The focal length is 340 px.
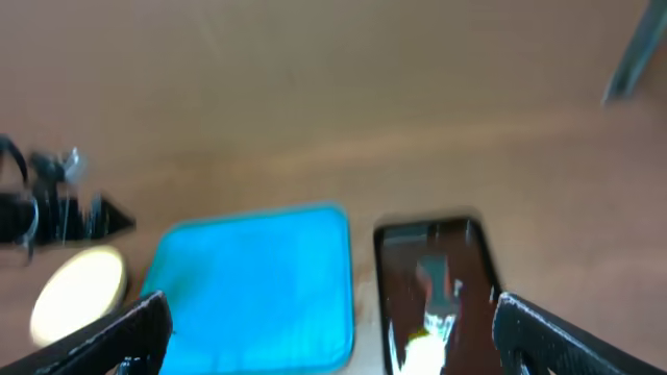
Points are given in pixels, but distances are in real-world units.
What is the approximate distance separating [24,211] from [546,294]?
0.71 meters

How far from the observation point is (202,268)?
66.8 centimetres

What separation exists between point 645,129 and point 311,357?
0.75 meters

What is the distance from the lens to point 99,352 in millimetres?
67

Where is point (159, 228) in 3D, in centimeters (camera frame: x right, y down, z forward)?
(-38.8, 9.7, 76.6)

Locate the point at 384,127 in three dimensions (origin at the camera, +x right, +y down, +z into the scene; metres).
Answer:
(0.129, -0.141, 0.815)

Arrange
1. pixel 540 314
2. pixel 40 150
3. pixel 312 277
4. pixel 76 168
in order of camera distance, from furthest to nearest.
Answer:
pixel 40 150 → pixel 312 277 → pixel 76 168 → pixel 540 314

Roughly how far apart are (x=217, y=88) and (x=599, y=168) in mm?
787

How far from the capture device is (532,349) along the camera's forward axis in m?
0.08

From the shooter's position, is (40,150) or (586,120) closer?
(586,120)

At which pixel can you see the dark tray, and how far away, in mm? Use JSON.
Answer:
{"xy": [401, 281], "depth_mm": 563}

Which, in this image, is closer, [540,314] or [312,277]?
[540,314]

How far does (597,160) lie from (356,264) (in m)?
0.49

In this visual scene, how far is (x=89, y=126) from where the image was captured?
33.90 inches

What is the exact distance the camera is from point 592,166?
0.62m

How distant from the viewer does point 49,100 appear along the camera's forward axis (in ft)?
2.63

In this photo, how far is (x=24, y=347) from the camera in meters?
0.64

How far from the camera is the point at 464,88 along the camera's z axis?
28.99 inches
